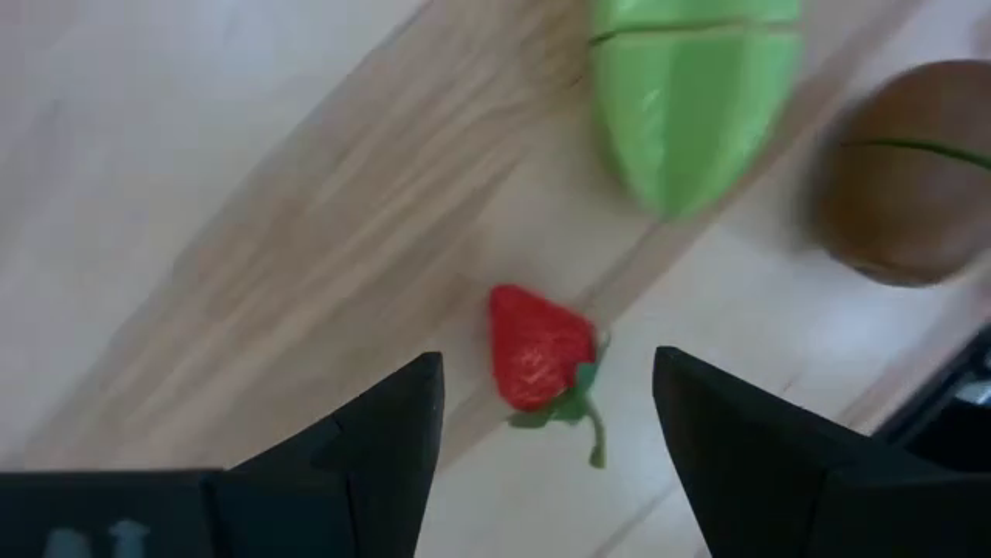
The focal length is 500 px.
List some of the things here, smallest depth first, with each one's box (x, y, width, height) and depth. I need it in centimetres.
- green toy vegetable: [593, 0, 208, 217], 11.6 cm
- red toy strawberry: [489, 285, 116, 183], 12.6 cm
- brown toy kiwi: [814, 60, 177, 227], 13.5 cm

